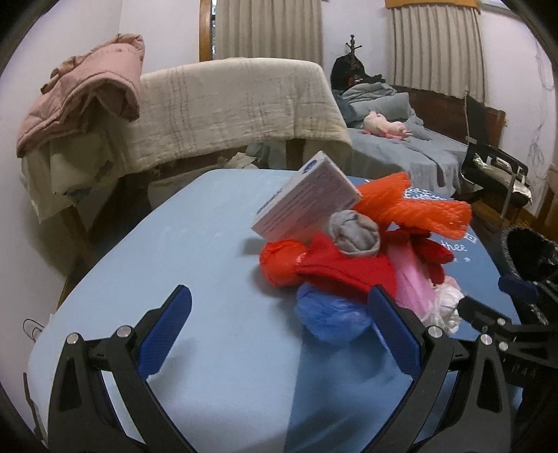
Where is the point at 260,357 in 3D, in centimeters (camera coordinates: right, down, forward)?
(-1.5, 9.7, 14.1)

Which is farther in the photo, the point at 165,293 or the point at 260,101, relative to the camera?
the point at 260,101

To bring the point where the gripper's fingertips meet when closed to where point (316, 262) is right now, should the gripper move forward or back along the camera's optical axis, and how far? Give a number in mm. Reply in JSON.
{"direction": "forward", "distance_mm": 20}

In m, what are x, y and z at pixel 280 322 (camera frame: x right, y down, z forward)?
(0.000, 0.079, 0.168)

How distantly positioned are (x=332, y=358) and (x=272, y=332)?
53 millimetres

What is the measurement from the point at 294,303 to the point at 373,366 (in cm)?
8.9

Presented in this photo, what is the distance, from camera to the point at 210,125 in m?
0.518

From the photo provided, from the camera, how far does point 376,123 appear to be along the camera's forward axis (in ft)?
3.594

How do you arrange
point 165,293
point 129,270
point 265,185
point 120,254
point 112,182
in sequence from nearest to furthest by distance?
1. point 165,293
2. point 129,270
3. point 120,254
4. point 265,185
5. point 112,182

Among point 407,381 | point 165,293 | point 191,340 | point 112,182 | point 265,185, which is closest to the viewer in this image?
point 407,381

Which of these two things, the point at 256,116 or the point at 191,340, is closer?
the point at 191,340

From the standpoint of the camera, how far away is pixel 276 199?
0.207m

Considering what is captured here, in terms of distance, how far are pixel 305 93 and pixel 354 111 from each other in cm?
115.6

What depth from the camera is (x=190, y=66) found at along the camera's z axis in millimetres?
412

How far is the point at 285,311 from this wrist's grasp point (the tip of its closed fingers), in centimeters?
6.0

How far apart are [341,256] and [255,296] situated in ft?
0.293

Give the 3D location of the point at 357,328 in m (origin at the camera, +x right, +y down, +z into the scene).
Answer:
(0.051, 0.066, 0.125)

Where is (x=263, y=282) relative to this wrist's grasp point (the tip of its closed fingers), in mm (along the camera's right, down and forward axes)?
(-17, 18, 76)

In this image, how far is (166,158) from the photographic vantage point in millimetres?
513

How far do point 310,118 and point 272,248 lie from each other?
0.554 metres

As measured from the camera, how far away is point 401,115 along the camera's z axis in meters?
1.337

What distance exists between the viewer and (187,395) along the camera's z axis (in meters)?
0.109

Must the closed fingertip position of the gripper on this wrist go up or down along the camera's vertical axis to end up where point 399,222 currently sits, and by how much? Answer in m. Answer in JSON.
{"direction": "up", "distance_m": 0.040}

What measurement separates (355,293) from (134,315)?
0.201 m

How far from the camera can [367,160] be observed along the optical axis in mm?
889

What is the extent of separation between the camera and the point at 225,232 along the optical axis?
27.6cm

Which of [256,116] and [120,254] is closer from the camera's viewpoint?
[120,254]
